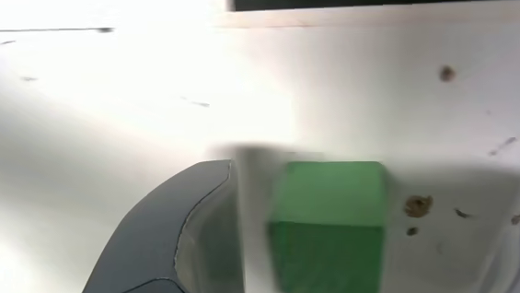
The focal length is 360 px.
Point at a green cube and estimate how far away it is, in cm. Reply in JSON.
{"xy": [326, 223], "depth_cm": 11.7}
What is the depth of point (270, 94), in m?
0.139
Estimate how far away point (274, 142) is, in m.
0.151
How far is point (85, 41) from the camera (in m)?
0.147
